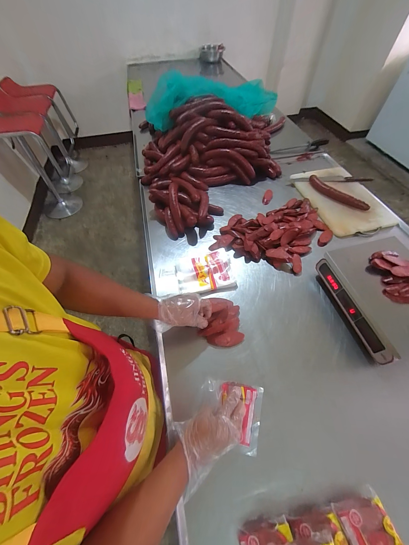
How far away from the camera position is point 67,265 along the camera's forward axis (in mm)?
451

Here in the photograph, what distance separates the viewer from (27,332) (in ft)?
0.759

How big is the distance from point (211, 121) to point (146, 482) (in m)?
1.339

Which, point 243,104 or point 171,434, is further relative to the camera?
point 243,104

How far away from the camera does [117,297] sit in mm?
506

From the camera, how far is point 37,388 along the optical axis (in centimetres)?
23.1

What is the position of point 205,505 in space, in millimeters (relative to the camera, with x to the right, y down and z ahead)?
(2, 507, 470)

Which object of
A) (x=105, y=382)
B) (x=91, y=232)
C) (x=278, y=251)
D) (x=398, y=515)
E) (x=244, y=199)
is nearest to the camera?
(x=105, y=382)

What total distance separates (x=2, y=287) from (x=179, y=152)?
1.097 metres

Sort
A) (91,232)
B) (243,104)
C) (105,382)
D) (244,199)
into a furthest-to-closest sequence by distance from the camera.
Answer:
(91,232)
(243,104)
(244,199)
(105,382)

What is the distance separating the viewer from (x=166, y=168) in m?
1.061

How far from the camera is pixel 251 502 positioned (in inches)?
18.34

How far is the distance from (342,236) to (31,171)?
2.609m

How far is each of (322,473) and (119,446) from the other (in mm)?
463

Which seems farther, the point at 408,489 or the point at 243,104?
the point at 243,104

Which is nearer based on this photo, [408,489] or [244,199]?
[408,489]

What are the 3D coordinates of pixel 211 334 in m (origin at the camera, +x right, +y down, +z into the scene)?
(0.020, 0.189, 0.656)

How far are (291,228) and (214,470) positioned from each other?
0.807m

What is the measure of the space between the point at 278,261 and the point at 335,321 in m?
0.272

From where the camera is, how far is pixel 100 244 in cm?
199.4

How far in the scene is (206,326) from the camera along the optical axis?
63.5cm

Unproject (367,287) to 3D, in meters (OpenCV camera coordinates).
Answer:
(0.525, 0.049, 0.692)

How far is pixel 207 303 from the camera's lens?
64.0 centimetres
